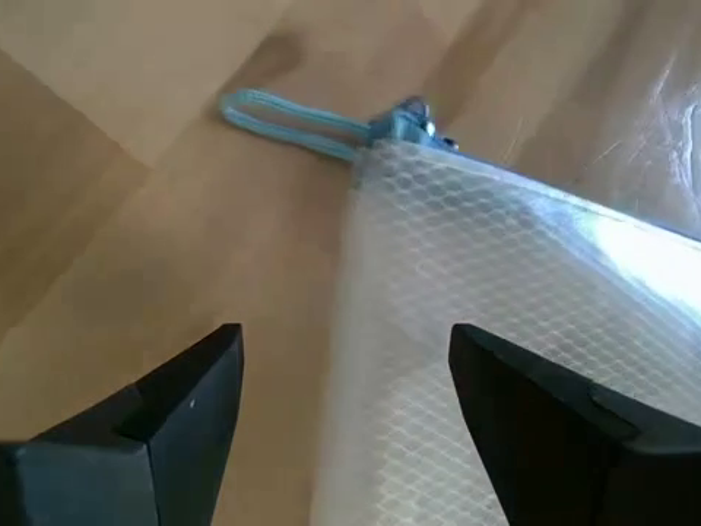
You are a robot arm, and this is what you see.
<question>Estimate depth: the surface at <29, 199>. Tell me briefly.</question>
<answer>3.7 inches or so.</answer>
<question>Along the viewing direction, how far away is the surface at <170, 214>? Tell me briefly.</question>
<answer>Maybe 4.2 inches.</answer>
<question>does the camera sit more than 2 inches from the surface at <411, 56>
Answer yes or no.</question>
<answer>Yes.</answer>
<question>Guess how far the surface at <510, 250> is from the lens. Tell me briefly.</question>
<answer>The camera is 6.2 inches from the surface at <510, 250>.</answer>
<question>distance camera the surface at <567, 95>
Tell me briefly.</question>
<answer>It's 7.0 inches away.</answer>
<question>Camera-to-surface at <305, 143> range? Tell me briefly.</question>
<answer>Depth: 4.9 inches.</answer>
<question>the depth at the surface at <275, 418>? Tell me briefly.</question>
<answer>It's about 4.7 inches away.</answer>
